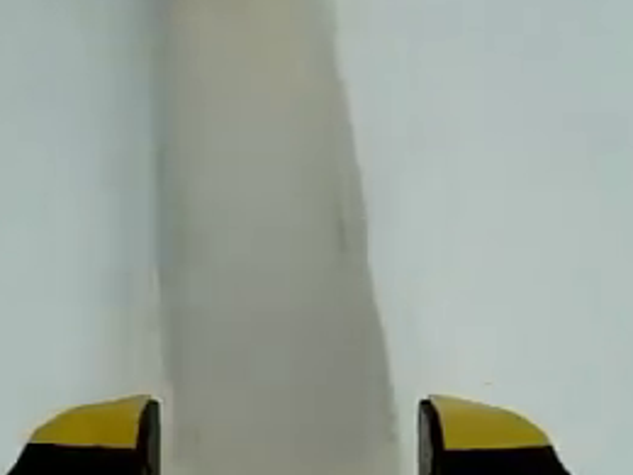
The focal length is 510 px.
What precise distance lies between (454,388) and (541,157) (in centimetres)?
8.8

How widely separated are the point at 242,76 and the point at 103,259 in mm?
78

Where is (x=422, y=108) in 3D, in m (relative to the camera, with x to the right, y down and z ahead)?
(0.038, -0.045, 0.175)

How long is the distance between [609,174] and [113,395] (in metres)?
0.194

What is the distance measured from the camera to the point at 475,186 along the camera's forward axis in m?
0.171

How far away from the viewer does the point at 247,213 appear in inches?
6.30

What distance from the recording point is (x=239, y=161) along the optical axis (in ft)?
0.535

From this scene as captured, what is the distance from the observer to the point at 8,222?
0.154 metres

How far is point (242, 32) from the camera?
0.174 metres

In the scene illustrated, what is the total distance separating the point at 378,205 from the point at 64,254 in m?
0.104

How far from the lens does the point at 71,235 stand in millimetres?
156

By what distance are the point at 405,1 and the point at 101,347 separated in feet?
0.550

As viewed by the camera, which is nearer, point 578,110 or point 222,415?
point 222,415

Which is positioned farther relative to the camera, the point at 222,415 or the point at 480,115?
the point at 480,115

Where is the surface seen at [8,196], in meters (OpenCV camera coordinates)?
(-0.107, -0.012, 0.156)

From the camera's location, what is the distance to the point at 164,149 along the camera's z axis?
6.44 inches

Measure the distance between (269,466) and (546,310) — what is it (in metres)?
0.104

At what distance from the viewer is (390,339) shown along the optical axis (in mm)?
157

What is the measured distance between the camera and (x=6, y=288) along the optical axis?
0.491 feet

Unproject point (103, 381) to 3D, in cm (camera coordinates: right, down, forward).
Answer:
(-6.5, 4.7, 14.7)

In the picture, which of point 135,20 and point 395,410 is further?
point 135,20
